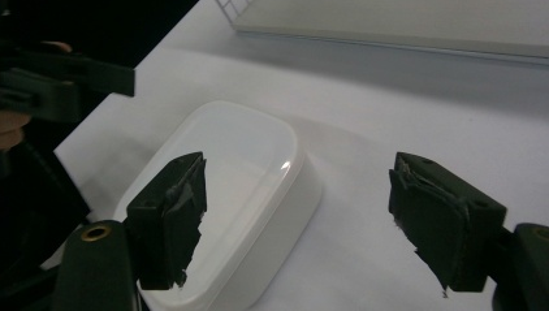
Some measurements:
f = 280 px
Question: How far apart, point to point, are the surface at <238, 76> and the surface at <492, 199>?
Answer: 30.0 centimeters or so.

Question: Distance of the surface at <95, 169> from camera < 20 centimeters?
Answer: no

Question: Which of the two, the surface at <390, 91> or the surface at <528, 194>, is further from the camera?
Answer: The surface at <390, 91>, by depth.

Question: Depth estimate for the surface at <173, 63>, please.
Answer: 41.7 centimeters or so.

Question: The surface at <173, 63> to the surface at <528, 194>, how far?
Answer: Roughly 42.1 centimeters in a straight line.

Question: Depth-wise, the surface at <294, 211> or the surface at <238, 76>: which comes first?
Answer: The surface at <294, 211>, it seems.

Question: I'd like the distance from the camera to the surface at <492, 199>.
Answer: 6.7 centimeters from the camera.

